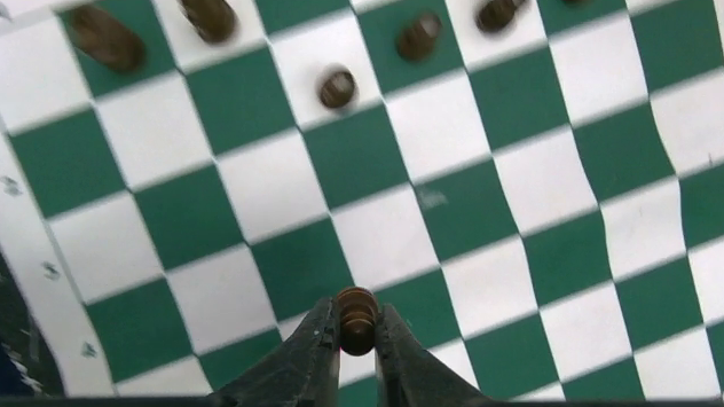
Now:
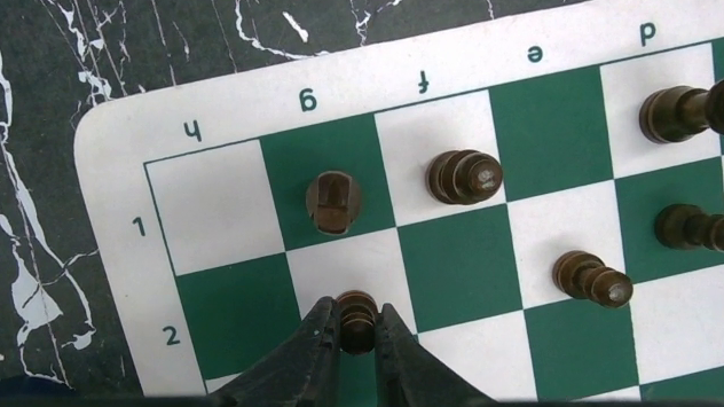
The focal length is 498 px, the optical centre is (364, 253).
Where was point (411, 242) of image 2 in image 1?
[195, 83]
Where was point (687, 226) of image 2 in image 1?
[410, 35]
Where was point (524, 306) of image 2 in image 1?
[299, 126]
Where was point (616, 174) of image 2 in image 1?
[355, 6]
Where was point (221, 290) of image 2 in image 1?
[46, 143]
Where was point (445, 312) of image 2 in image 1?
[234, 139]
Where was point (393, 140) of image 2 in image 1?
[164, 2]
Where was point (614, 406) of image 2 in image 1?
on the gripper
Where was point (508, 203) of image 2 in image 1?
[269, 41]
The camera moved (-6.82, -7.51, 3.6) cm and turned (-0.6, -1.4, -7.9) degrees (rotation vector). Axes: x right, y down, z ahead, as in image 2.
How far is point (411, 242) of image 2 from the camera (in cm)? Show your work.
Match in image 1: (195, 83)
Lens distortion: small
With the camera's turn undone = (195, 83) rotated by (0.6, 1.4, 7.9) degrees = (233, 58)
Shift in y = 58 - 242 = -184 px
Pixels from centre = 58 - 253 = -195 px
Depth = (focal length * move down - pixels from centre * move ahead) / shift = (498 * (-7.51) - (-195) * 3.6) / (-184) = (-3739.98 - (-702)) / (-184) = -3037.98 / (-184) = 16.5 cm
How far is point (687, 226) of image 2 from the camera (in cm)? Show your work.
Match in image 1: (410, 35)
Lens distortion: small
With the camera's turn undone = (410, 35) rotated by (0.6, 1.4, 7.9) degrees = (453, 37)
Shift in x = 453 - 687 = -234 px
Pixels from centre = 453 - 364 = 89 px
Depth = (focal length * move right - pixels from centre * move ahead) / shift = (498 * (-6.82) - 89 * 3.6) / (-234) = (-3396.36 - 320.4) / (-234) = -3716.76 / (-234) = 15.9 cm
